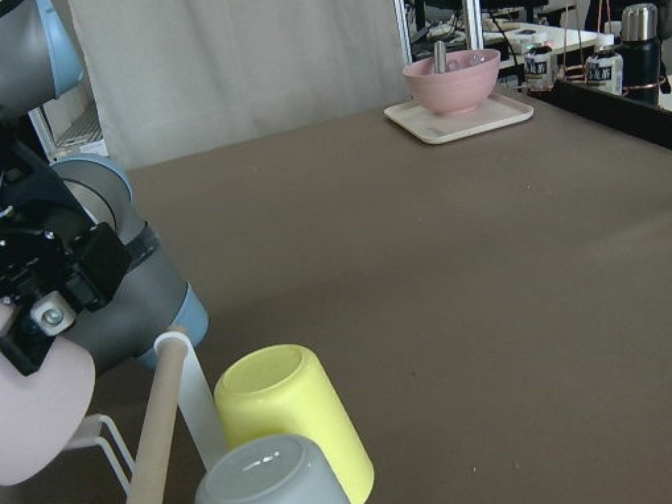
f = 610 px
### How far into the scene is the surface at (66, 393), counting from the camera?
287 mm

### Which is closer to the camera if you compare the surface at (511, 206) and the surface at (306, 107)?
the surface at (511, 206)

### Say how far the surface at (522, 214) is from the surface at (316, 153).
534 mm

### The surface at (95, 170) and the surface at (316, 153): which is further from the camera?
the surface at (316, 153)

